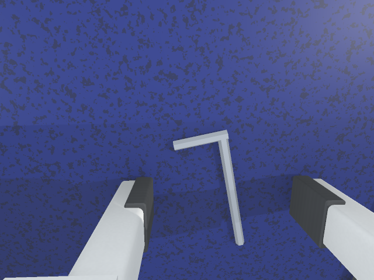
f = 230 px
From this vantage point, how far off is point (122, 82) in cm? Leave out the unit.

8.9

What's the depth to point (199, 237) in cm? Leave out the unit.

11.7

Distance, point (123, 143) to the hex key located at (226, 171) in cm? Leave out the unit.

4.5

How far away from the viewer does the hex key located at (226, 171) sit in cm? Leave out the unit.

10.1

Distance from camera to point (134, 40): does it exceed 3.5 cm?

yep

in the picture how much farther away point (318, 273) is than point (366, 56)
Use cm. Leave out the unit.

4.0

